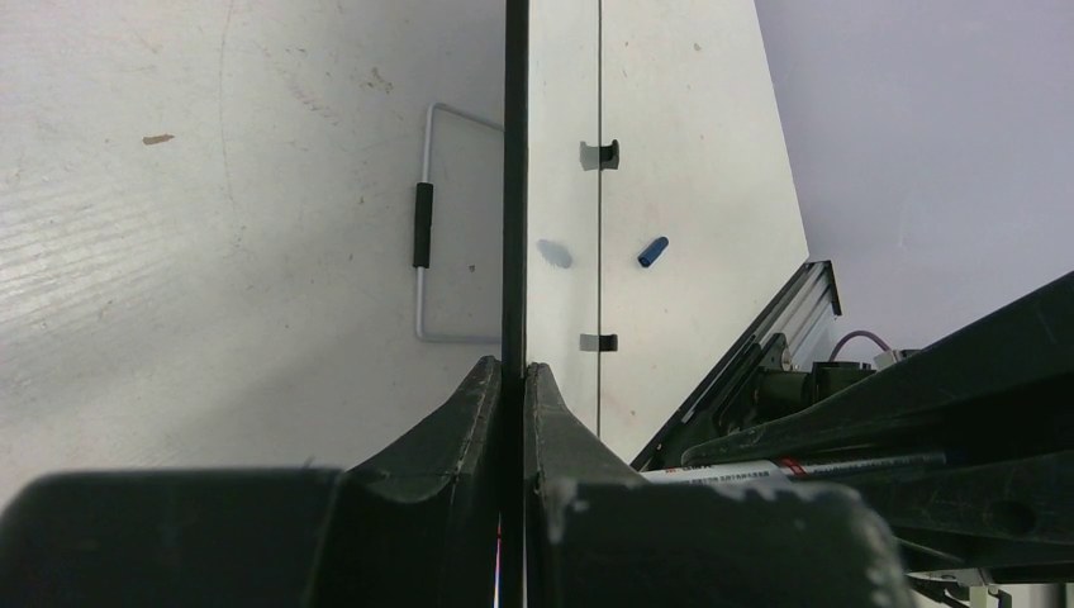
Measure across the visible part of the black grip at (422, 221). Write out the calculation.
Actual span ≈ 5.3 cm
Edge pixels: (420, 266), (425, 182)
Apparent span = √((425 - 420)² + (266 - 182)²) = 84 px
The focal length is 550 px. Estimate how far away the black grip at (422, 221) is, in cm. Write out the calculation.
Depth = focal length × actual span / apparent span = 550 × 5.3 / 84 = 34.7 cm
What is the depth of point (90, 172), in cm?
23.1
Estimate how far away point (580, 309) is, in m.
0.44
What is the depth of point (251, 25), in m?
0.28
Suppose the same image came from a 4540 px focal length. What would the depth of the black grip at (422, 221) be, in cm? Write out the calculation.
Depth = focal length × actual span / apparent span = 4540 × 5.3 / 84 = 286.5 cm
